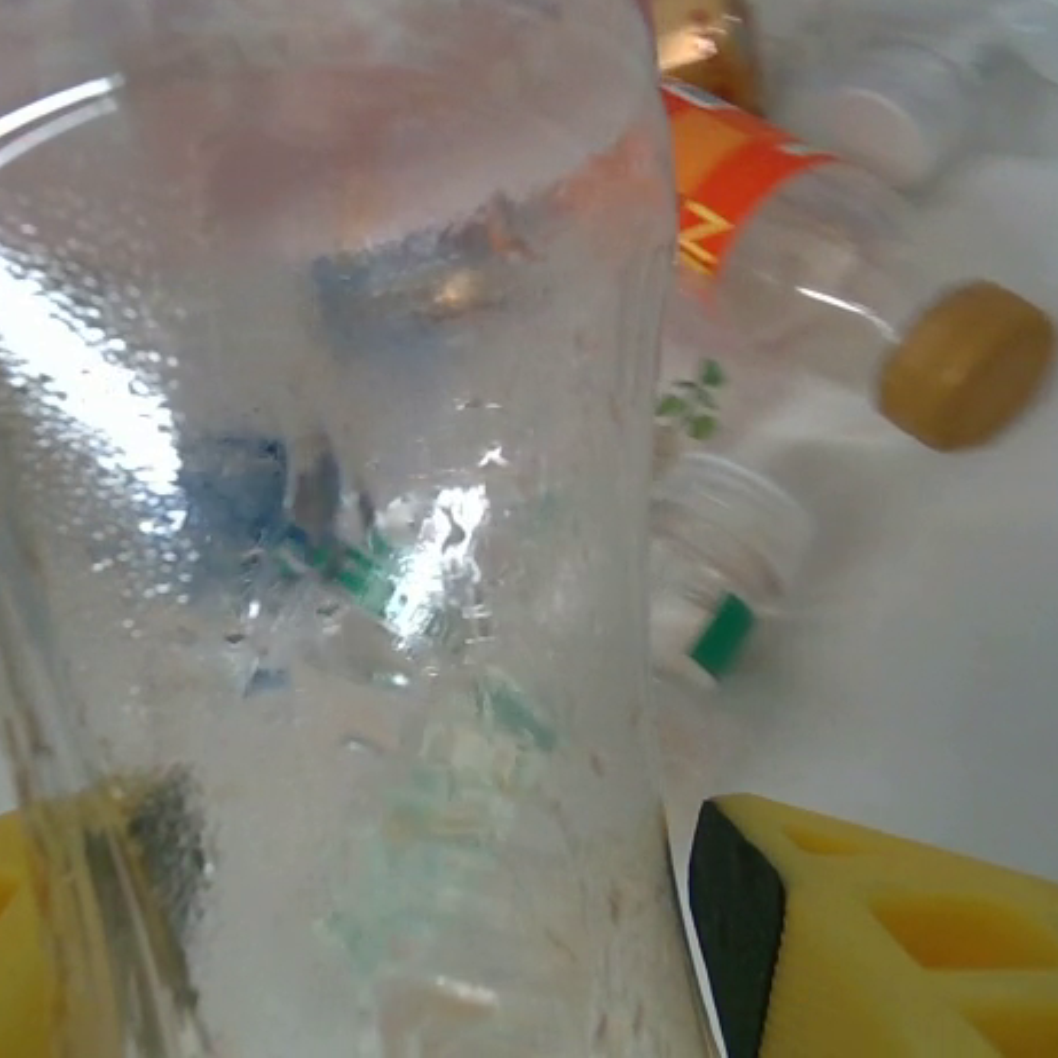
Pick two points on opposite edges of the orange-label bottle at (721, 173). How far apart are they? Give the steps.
Actual size ≈ 4.8 cm
Edges: (681, 256), (751, 115)
Size in the image = √((751 - 681)² + (256 - 115)²) = 157 px
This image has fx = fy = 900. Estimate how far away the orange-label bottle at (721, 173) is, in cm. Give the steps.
Distance from the camera = focal length · actual size / size in the image = 900 · 4.8 / 157 = 27.5 cm
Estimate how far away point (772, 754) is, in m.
0.223
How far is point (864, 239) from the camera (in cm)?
25.2
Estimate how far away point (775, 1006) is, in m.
0.075
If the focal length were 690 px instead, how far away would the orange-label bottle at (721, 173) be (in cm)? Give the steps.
Distance from the camera = focal length · actual size / size in the image = 690 · 4.8 / 157 = 21.1 cm
